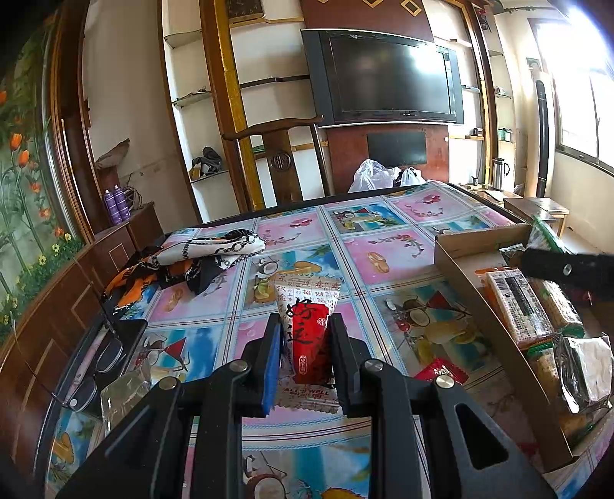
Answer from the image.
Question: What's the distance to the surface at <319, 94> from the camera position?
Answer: It's 116 centimetres away.

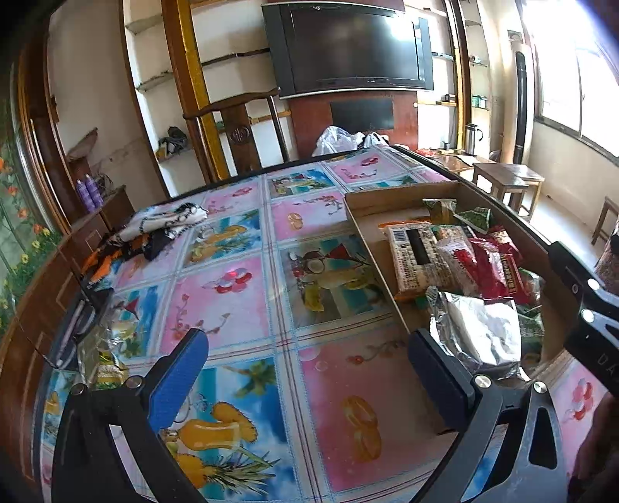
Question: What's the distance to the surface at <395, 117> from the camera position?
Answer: It's 155 centimetres away.

